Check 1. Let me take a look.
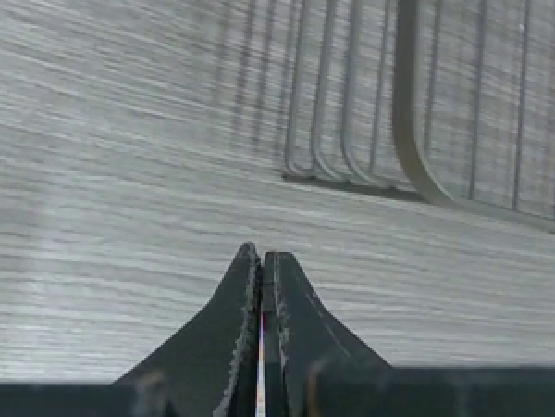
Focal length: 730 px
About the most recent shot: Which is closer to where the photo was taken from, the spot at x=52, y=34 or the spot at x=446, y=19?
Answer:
the spot at x=52, y=34
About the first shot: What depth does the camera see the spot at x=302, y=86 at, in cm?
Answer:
31.5 cm
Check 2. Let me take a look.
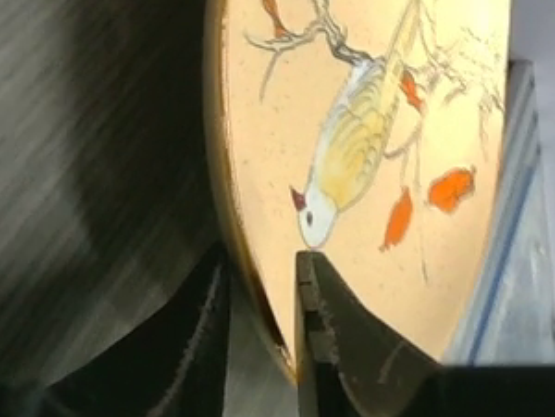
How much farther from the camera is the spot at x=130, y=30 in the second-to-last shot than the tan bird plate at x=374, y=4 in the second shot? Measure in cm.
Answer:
6.3 cm
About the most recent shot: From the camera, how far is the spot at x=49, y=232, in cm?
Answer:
12.7 cm
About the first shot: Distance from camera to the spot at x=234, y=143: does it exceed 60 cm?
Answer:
no
